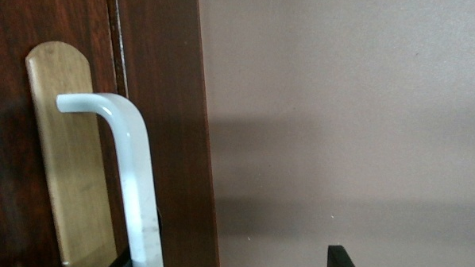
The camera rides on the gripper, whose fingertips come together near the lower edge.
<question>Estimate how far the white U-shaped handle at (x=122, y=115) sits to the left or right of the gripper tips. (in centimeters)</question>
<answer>4.1 cm left.</answer>
